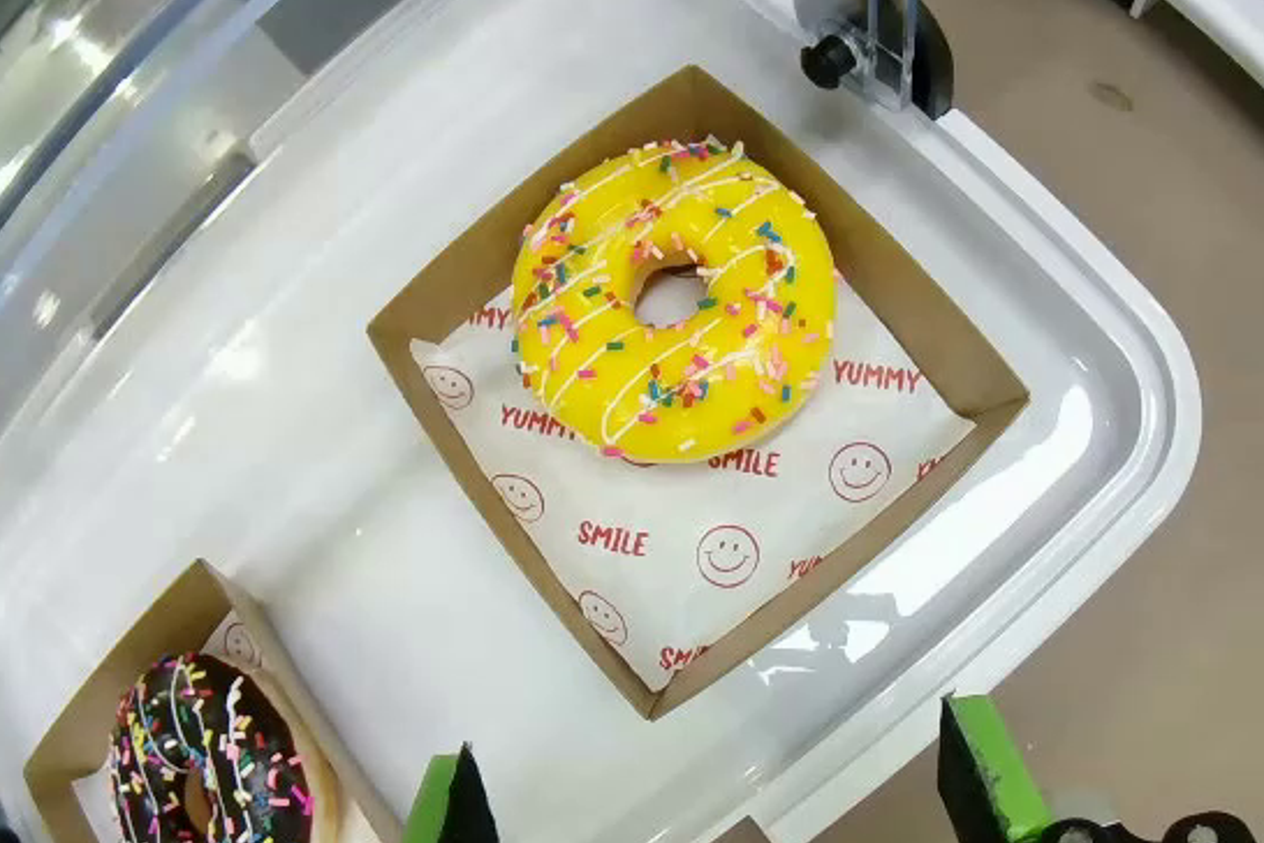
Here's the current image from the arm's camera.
Is the claim 'the sprinkled donut at [204, 753] is not on the right side of the photo' correct?
Yes
If a gripper meant to grasp the rightmost of the sprinkled donut at [204, 753] or the yellow donut at [684, 392] in the image slipped onto the other one, which did it end up grasping?
The sprinkled donut
